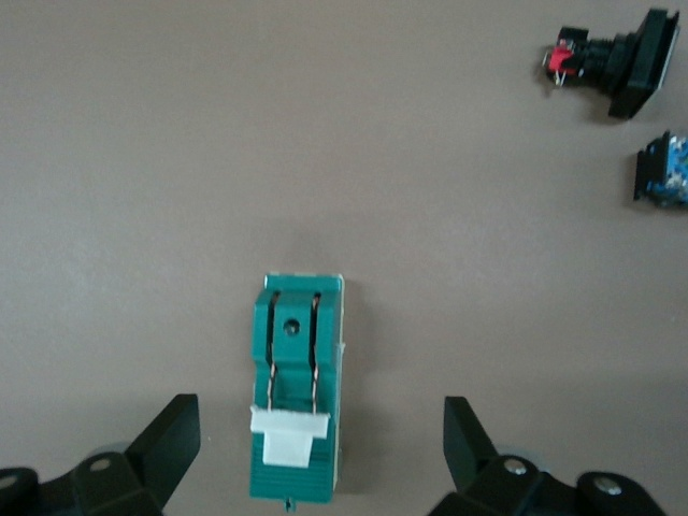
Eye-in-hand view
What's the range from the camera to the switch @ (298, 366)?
It's roughly 20.9 centimeters from the lens.
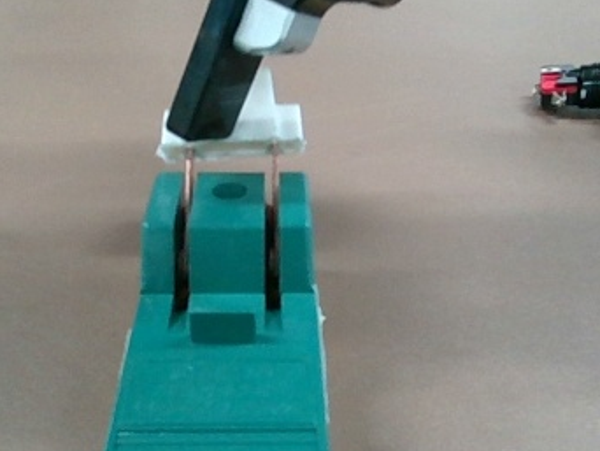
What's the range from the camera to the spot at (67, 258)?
It's roughly 23.0 centimeters from the lens.
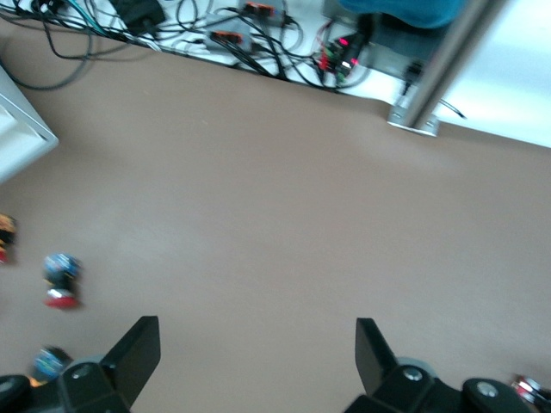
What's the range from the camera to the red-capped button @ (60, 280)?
It's roughly 51.1 centimeters from the lens.
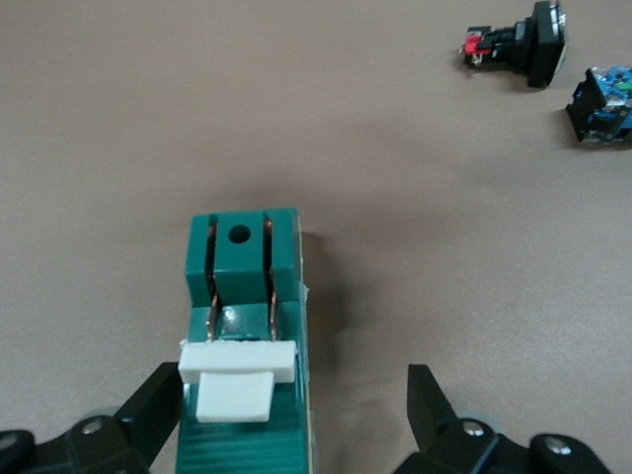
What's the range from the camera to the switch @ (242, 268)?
It's roughly 14.1 centimeters from the lens.
